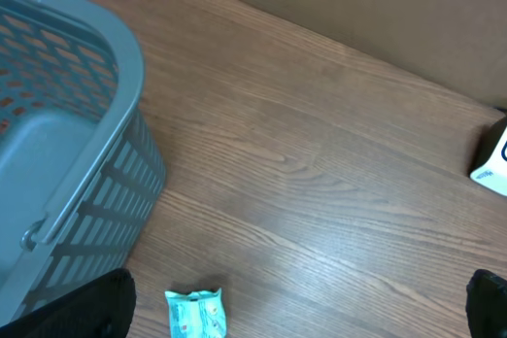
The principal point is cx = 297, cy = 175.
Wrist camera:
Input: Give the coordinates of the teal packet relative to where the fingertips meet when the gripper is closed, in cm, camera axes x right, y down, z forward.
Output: -13.1, 14.0, 31.5
